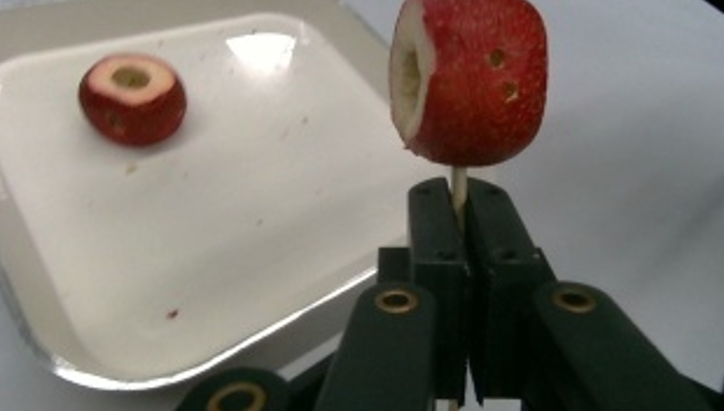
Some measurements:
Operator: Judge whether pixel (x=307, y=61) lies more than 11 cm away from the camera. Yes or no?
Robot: Yes
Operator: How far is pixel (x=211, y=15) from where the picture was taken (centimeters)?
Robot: 22.3
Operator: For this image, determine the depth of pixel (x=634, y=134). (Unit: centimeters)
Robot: 24.9
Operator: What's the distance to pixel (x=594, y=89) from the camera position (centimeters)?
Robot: 26.6
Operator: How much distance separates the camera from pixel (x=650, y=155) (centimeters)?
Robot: 24.1
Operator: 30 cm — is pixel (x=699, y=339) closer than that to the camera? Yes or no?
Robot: Yes
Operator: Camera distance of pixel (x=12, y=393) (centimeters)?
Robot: 12.9
